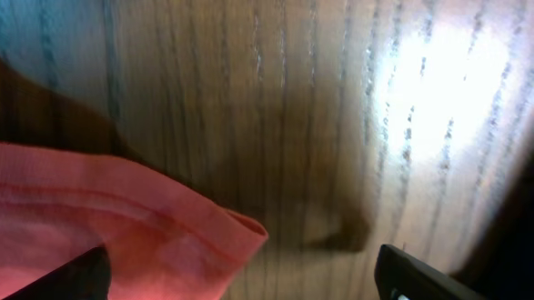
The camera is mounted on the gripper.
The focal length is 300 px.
Relative to the jaws, the side-to-side position of the fabric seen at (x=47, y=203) is 0.059 meters to the left.
The camera's distance to the fabric comes out to 0.090 meters.
